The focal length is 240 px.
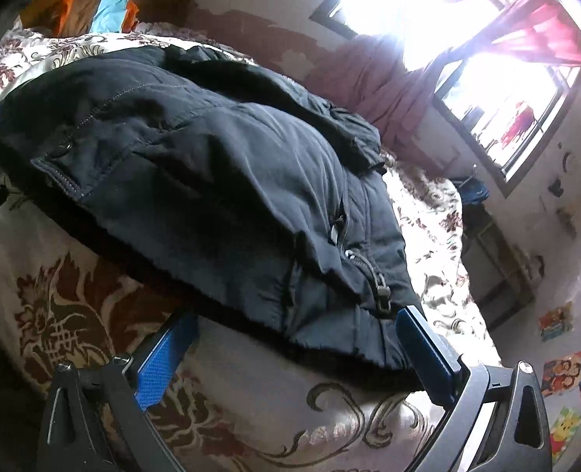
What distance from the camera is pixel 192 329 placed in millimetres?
96

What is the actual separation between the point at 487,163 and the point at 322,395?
5.767 feet

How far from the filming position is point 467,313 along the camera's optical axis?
49.7 cm

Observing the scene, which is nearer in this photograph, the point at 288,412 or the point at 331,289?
the point at 288,412

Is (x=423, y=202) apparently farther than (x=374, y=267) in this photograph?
Yes

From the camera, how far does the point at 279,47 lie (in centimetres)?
110.4

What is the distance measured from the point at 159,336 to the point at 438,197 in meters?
1.248

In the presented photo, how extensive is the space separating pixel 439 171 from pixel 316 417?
5.140 feet

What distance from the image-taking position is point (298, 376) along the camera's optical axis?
10.5 cm

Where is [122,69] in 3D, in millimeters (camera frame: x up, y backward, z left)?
(112, -100, 113)

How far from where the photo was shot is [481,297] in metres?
1.631

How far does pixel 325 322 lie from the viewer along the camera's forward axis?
0.118m

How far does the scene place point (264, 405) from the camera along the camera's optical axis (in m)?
0.091

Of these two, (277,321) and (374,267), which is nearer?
(277,321)

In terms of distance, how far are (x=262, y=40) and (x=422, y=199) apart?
4.287ft

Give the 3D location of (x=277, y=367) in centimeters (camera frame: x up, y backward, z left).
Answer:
(-6.3, -10.3, 0.6)

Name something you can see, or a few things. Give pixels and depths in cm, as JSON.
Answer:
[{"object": "dark cabinet", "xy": [494, 261], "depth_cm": 108.6}]

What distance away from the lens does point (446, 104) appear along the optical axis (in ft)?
3.516
